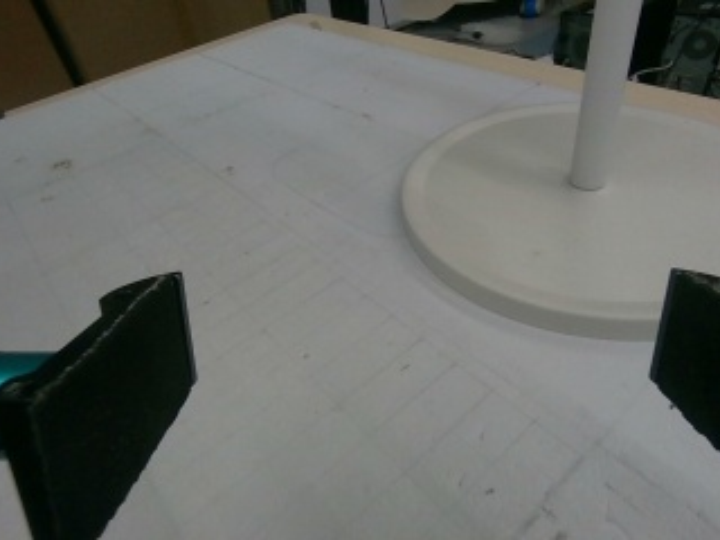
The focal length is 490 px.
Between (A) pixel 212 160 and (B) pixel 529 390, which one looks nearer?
(B) pixel 529 390

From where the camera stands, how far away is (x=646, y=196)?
25.1 cm

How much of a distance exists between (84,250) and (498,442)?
26.5cm

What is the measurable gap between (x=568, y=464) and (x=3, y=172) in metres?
0.466

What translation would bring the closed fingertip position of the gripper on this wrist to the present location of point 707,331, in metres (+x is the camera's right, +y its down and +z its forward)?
(0.043, 0.003, -0.038)

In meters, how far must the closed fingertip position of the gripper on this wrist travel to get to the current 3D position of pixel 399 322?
0.113

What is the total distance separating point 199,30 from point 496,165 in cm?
179.1

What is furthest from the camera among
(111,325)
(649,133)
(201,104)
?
(201,104)

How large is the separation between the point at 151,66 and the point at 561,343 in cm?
57.4

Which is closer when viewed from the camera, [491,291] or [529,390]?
[529,390]

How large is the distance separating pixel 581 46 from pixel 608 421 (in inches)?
66.14

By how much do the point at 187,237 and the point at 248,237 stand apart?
0.040 m

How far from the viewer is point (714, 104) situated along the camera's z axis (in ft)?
1.187

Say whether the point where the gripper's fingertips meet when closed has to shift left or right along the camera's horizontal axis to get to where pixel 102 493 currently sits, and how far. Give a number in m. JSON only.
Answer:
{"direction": "left", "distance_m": 0.045}

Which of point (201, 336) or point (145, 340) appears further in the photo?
point (201, 336)

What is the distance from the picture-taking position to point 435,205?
0.270 m

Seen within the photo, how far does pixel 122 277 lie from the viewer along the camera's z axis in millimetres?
277

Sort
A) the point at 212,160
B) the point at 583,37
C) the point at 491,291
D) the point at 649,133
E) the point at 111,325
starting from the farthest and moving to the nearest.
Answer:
the point at 583,37 > the point at 212,160 > the point at 649,133 > the point at 491,291 > the point at 111,325

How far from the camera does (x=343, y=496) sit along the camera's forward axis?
16.7 cm

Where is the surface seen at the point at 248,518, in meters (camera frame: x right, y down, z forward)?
(-0.038, 0.084, 0.166)

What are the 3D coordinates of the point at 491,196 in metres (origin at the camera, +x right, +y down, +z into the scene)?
(0.073, -0.041, 0.270)

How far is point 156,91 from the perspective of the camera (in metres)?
0.512

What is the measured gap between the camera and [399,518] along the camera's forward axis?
0.159 metres

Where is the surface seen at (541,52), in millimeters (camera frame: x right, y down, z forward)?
(843, -1010, 2247)

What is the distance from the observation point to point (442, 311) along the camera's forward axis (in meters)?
0.225

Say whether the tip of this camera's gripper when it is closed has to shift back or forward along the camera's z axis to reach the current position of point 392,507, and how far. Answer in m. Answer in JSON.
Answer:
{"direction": "forward", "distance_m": 0.050}

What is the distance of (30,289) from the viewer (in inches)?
11.08
